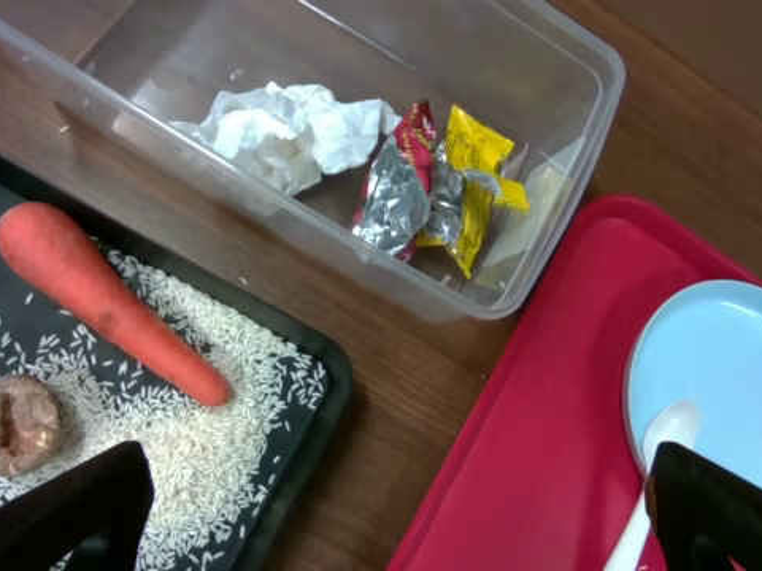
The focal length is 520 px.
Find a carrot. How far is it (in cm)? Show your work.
Position in the image: (48, 251)
Edges: (7, 213), (218, 405)
Apparent size = √((218 - 7)² + (405 - 213)²) = 285 px
True size ≈ 14.7 cm
Depth = focal length × true size / apparent size = 520 × 14.7 / 285 = 26.8 cm
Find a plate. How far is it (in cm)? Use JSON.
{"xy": [732, 354], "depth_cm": 38.0}
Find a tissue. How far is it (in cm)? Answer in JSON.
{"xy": [292, 135], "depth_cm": 29.0}
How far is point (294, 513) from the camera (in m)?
0.297
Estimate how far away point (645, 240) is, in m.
0.388
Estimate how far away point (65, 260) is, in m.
0.266
